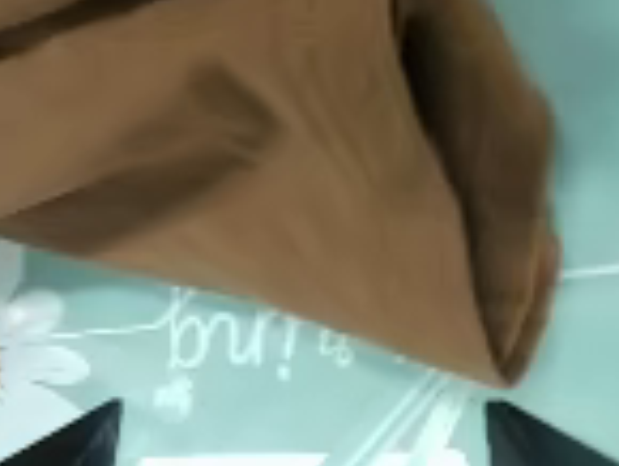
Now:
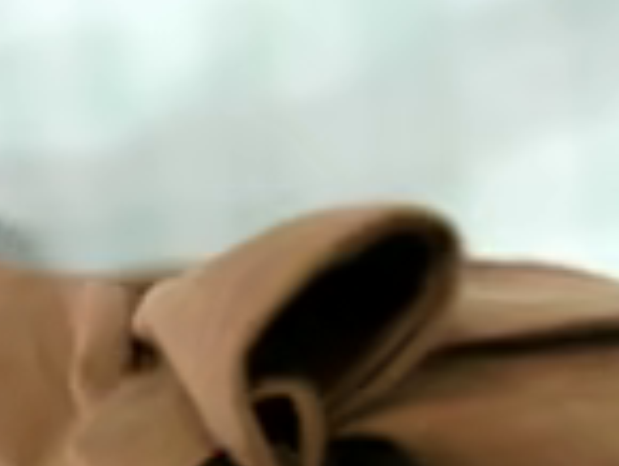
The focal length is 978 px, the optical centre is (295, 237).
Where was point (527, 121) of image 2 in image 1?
out of view
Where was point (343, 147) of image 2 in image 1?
out of view
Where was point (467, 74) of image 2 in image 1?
out of view
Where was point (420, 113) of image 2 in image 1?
out of view
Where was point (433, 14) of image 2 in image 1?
out of view
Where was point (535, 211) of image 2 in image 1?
out of view
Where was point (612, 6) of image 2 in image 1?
out of view
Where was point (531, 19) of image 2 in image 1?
out of view
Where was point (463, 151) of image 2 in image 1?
out of view
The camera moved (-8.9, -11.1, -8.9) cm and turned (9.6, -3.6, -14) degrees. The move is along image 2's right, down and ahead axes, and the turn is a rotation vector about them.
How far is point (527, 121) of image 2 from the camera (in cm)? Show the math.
Match in image 1: out of view, so can't triangulate
Depth by eye ≈ 31.5 cm
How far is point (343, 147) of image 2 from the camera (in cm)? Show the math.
Match in image 1: out of view, so can't triangulate
Depth by eye ≈ 36.1 cm
